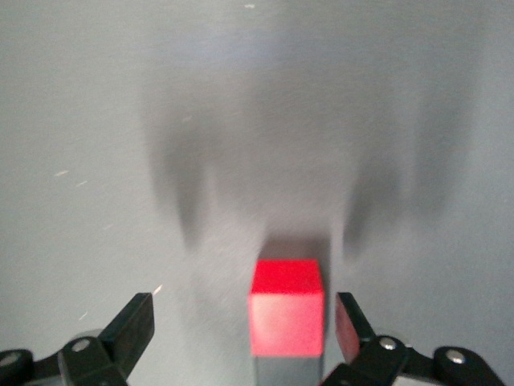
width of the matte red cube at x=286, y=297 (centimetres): 4
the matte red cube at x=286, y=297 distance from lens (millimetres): 148
